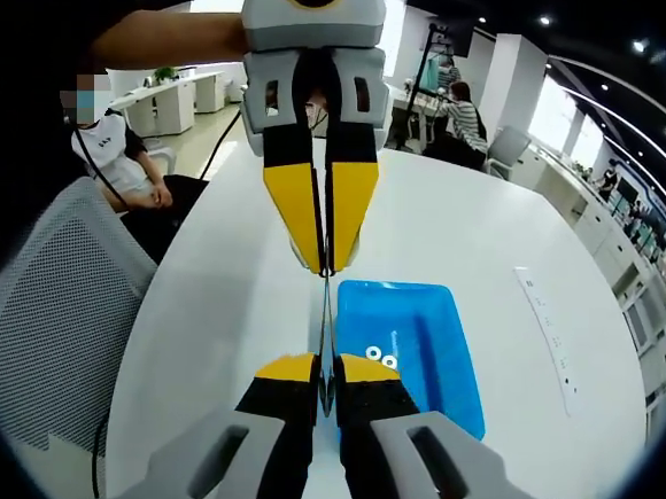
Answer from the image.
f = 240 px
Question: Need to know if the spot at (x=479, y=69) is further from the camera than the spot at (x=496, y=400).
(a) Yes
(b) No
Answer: a

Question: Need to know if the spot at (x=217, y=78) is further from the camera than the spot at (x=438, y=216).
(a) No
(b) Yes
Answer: b

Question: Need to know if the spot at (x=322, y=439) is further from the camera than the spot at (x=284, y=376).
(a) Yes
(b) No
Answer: a

